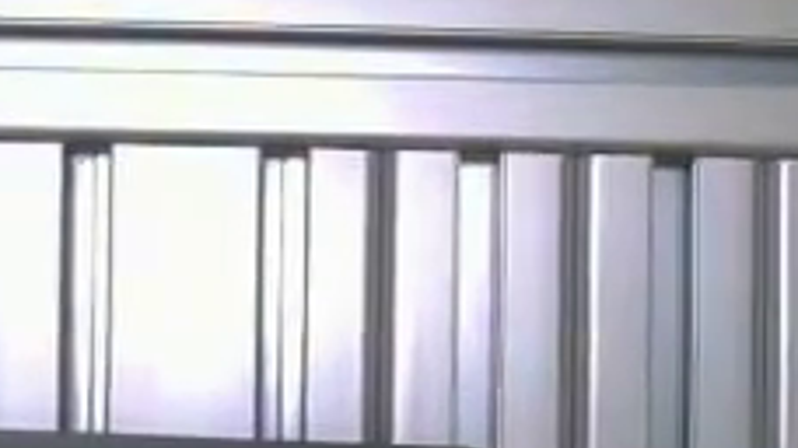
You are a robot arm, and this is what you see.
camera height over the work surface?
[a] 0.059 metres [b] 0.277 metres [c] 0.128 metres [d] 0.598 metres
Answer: [b]
